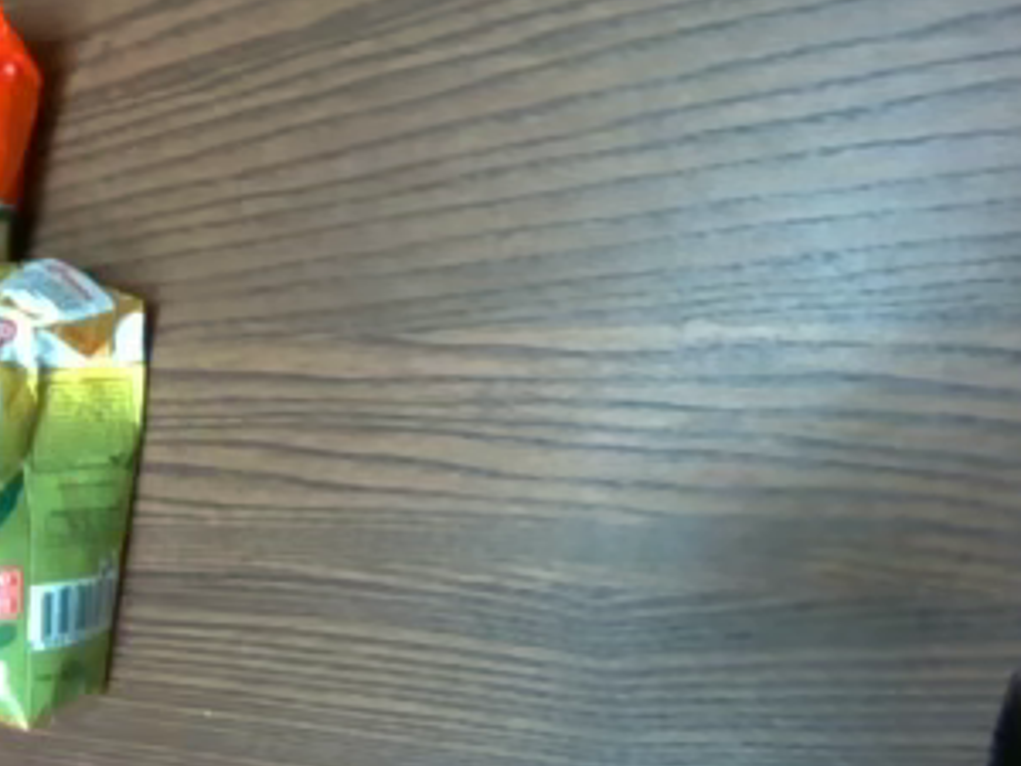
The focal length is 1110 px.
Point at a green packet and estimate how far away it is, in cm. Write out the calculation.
Location: (39, 331)
Opposite edges: (7, 722), (43, 264)
Span in pixels = sqrt((43 - 7)^2 + (722 - 264)^2) = 459 px
Real span: about 13.6 cm
Distance = focal length * real span / span in pixels = 1110 * 13.6 / 459 = 32.9 cm
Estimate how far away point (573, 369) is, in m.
0.31
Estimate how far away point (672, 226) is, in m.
0.30
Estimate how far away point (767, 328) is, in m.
0.30
